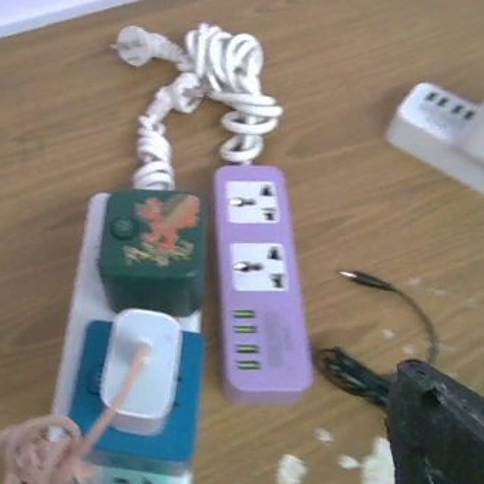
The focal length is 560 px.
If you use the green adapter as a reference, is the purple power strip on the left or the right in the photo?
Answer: Right
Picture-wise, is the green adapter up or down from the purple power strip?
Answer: Up
